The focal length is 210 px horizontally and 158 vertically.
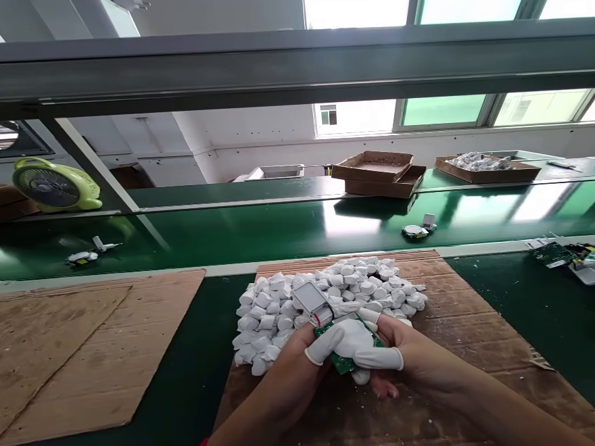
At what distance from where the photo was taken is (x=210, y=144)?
204.3cm

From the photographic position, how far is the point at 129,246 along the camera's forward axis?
1.115 metres

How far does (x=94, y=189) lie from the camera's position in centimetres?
93.5

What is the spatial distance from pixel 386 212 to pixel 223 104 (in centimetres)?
66.3

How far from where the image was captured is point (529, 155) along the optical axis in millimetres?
1268

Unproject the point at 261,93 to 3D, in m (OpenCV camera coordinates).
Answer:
(-0.078, -0.387, 0.491)

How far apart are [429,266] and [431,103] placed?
2.359 meters

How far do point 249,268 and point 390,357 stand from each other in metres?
0.347

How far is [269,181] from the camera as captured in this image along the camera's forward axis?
3.669 ft

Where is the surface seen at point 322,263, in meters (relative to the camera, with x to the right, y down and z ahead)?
(0.055, 0.115, 0.445)

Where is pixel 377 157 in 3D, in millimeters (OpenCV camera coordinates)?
(413, -446, 1042)

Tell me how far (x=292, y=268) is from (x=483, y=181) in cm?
91.9

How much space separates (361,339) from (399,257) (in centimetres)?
27.9

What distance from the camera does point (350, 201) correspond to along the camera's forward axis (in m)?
0.828

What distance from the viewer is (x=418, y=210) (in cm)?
261.5

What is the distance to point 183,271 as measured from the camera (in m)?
0.484

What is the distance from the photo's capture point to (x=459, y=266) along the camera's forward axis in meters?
0.383

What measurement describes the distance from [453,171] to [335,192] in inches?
22.79
